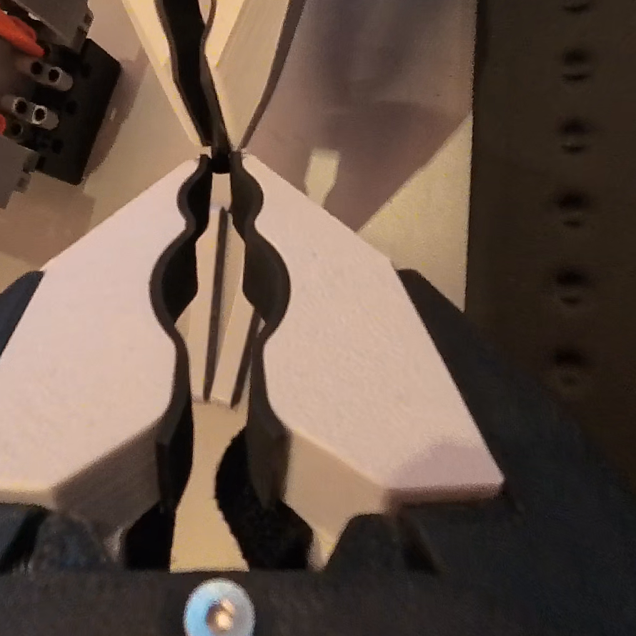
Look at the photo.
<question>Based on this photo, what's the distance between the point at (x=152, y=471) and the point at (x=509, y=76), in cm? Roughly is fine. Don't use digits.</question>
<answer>sixteen centimetres</answer>
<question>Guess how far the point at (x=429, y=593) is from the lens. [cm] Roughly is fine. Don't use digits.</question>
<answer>six centimetres</answer>
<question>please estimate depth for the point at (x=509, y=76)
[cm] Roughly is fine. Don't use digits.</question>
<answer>eighteen centimetres</answer>
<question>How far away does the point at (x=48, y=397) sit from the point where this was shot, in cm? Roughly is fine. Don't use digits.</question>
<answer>seven centimetres</answer>
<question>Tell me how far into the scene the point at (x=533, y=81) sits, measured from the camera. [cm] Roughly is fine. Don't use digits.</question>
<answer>eighteen centimetres</answer>
